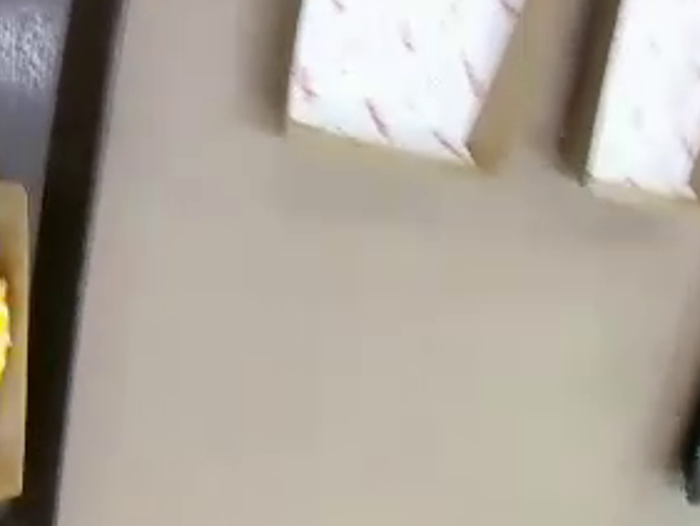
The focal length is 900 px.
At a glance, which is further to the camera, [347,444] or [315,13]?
[347,444]

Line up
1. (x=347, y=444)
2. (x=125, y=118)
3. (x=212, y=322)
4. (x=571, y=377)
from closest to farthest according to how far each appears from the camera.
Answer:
(x=125, y=118), (x=212, y=322), (x=347, y=444), (x=571, y=377)

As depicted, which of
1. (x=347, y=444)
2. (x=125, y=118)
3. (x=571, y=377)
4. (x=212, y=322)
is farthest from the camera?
(x=571, y=377)

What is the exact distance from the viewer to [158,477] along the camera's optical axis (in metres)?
0.458

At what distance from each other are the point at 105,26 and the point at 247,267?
0.146 meters

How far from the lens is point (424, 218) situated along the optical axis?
1.598ft

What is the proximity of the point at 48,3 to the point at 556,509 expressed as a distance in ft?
1.576

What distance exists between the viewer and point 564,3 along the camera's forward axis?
487 mm

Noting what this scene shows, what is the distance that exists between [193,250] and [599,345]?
11.60 inches

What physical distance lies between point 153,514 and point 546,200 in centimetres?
28.7

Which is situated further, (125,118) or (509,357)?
(509,357)

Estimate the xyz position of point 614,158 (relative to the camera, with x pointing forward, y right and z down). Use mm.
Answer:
(536, 162, -65)

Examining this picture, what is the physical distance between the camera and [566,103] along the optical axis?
1.668 ft

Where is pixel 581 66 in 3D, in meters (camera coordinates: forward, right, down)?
(0.504, 0.134, -0.115)

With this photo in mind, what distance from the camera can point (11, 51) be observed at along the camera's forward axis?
35.4cm

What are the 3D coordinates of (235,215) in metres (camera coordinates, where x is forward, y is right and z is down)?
(0.433, -0.055, -0.023)

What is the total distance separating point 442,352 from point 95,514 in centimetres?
21.6

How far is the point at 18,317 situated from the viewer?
0.360 m

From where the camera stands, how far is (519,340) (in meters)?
0.549

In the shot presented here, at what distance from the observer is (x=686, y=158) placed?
57.2 centimetres

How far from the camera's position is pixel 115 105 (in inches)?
15.22

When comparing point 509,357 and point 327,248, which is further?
point 509,357

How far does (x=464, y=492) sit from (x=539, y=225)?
0.592 ft
